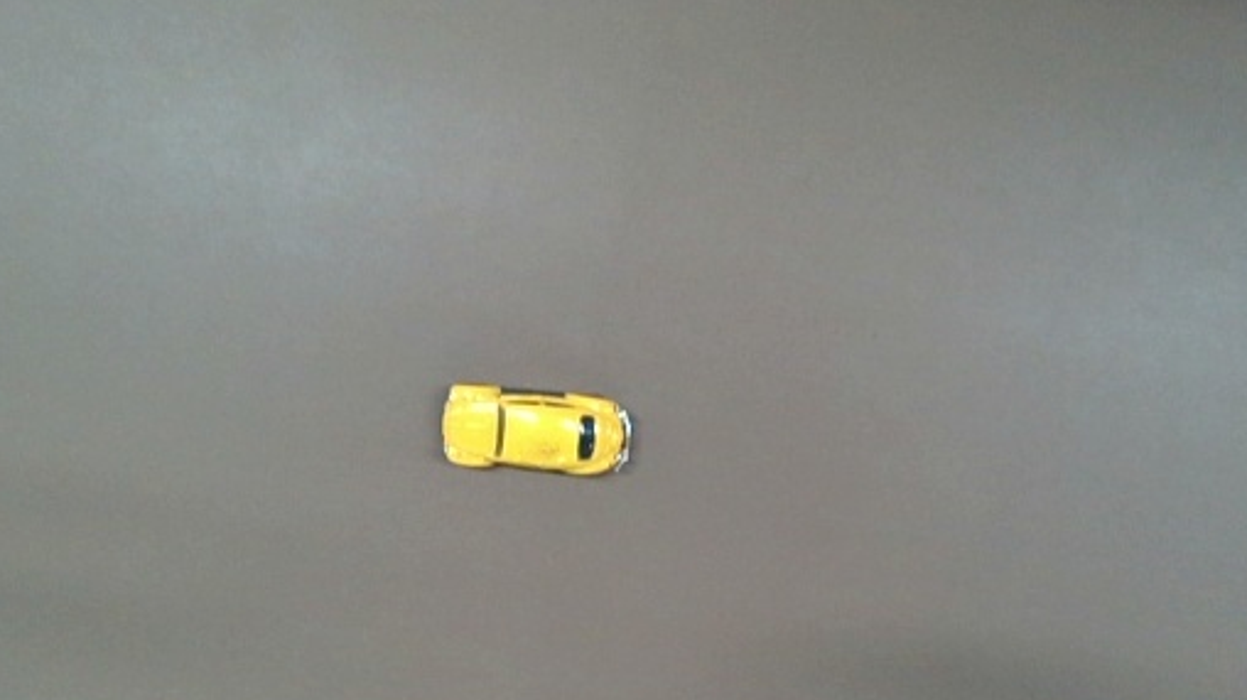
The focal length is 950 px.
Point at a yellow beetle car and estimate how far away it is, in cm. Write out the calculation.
Location: (497, 426)
Edge pixels: (442, 423), (628, 438)
Span in pixels = √((628 - 442)² + (438 - 423)²) = 187 px
True span ≈ 10.7 cm
Depth = focal length · true span / span in pixels = 950 · 10.7 / 187 = 54.4 cm
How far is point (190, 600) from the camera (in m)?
0.594
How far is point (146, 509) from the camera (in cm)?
58.7
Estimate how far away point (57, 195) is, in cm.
56.4
